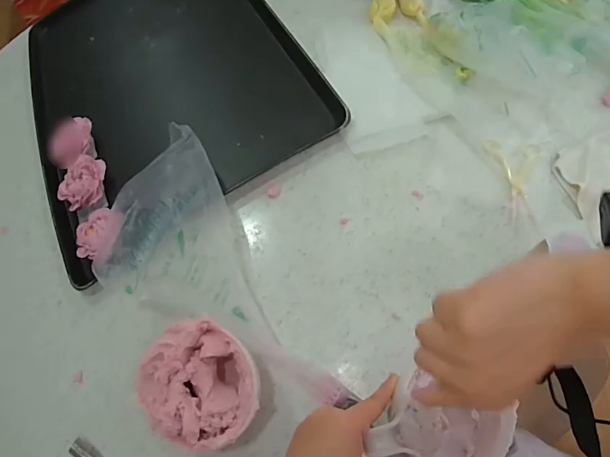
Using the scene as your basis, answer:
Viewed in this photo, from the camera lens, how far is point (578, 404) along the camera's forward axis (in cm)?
45.3

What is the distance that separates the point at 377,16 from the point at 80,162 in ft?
1.444

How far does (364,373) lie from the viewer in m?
0.432

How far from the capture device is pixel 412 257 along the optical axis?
471 millimetres

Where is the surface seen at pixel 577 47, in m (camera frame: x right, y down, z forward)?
(0.378, -0.279, 0.531)

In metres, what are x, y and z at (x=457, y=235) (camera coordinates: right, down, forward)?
(0.167, 0.007, 0.475)

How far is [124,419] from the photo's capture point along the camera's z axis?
1.462 ft

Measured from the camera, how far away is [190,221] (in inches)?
17.16

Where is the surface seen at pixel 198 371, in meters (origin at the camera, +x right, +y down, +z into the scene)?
(-0.102, 0.125, 0.389)

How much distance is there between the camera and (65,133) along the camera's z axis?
1.813 feet

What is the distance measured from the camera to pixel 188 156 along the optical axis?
47.1 centimetres

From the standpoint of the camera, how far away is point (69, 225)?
518 millimetres

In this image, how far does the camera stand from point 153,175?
1.423 feet
